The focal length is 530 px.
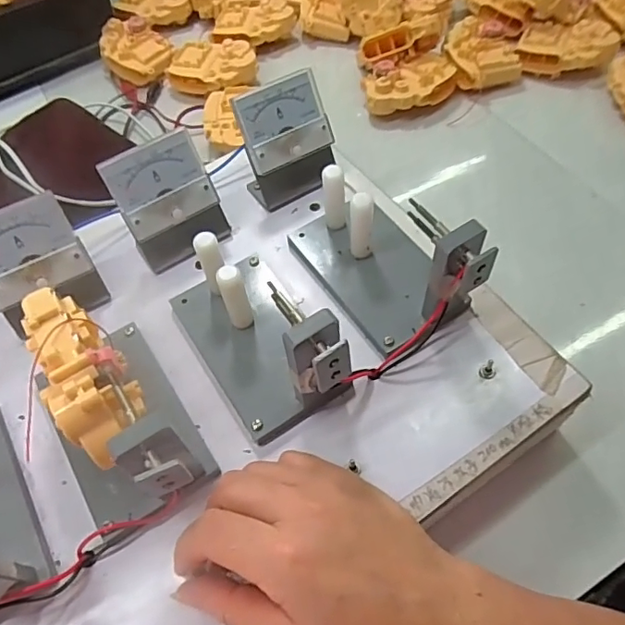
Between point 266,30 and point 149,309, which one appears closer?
point 149,309

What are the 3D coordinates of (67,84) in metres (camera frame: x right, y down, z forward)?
(-0.294, -0.273, 0.637)

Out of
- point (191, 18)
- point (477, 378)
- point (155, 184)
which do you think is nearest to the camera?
point (477, 378)

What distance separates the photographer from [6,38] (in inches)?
25.29

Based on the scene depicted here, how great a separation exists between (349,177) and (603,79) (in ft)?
1.080

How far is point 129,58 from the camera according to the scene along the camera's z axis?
1.994 ft

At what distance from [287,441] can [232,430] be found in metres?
0.035

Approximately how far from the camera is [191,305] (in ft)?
1.170

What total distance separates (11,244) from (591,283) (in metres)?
0.430

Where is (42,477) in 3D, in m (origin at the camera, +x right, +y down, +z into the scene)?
(-0.156, 0.096, 0.308)

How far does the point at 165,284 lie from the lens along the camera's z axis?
38.3 centimetres

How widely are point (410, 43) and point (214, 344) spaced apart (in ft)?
1.331

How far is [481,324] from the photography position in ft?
1.127

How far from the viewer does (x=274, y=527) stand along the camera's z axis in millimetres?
238

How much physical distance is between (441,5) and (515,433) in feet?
1.740

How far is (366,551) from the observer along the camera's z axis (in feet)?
0.780

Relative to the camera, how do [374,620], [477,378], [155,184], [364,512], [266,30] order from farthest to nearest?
1. [266,30]
2. [155,184]
3. [477,378]
4. [364,512]
5. [374,620]

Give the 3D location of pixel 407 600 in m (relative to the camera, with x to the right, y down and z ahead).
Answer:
(0.041, 0.125, 0.231)

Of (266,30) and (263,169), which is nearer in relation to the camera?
(263,169)

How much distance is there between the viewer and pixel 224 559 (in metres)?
0.235

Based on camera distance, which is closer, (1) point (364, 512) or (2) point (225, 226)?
(1) point (364, 512)

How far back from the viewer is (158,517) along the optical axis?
0.286 meters

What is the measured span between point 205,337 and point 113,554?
0.132 metres
